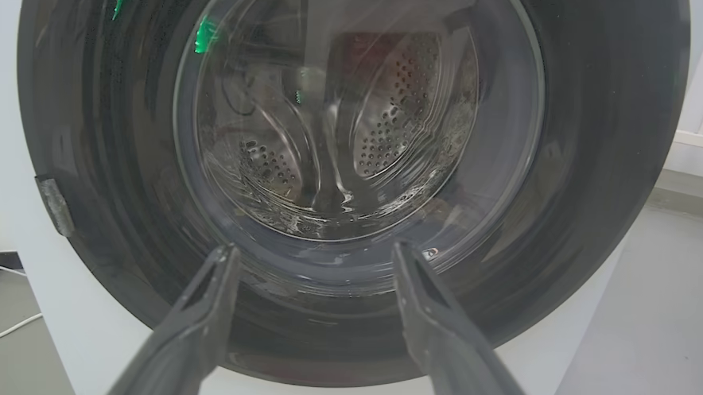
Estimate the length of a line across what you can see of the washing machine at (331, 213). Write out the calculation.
Physical size ≈ 54.3 cm
Edge pixels: (4, 213), (636, 213)
Apparent size = 636 - 4 = 632 px
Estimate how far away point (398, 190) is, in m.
0.417
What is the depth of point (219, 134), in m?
0.341
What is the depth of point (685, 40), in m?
0.264
